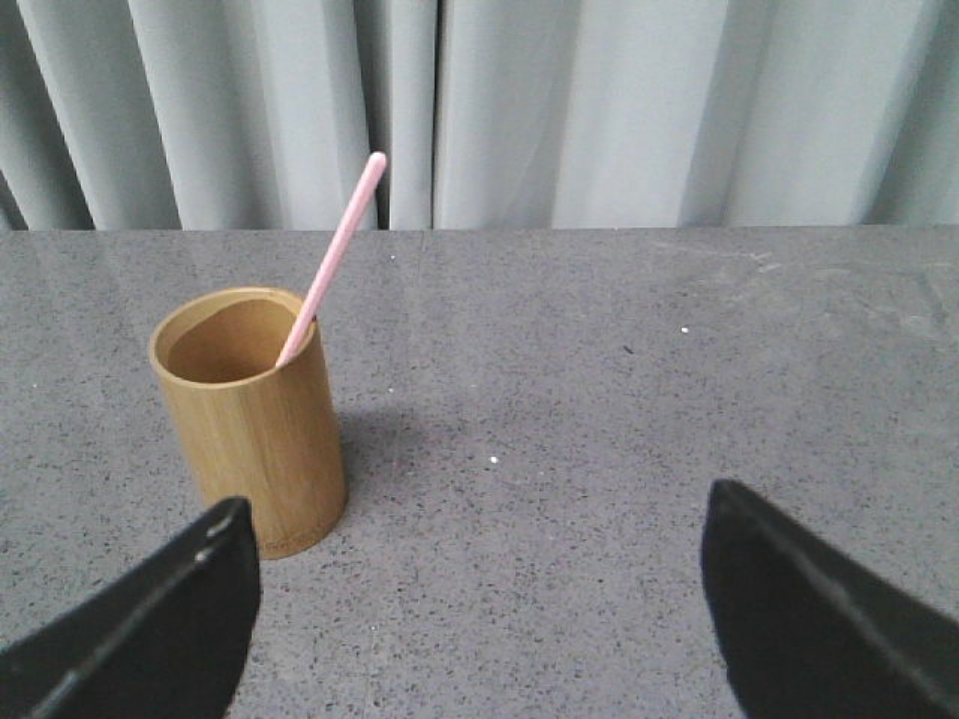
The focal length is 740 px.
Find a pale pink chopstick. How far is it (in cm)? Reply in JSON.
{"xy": [375, 168], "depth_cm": 33.2}
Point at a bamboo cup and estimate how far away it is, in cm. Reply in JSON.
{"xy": [255, 423], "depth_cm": 34.8}
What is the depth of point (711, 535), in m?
0.111
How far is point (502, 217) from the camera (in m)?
0.729
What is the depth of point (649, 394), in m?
0.520
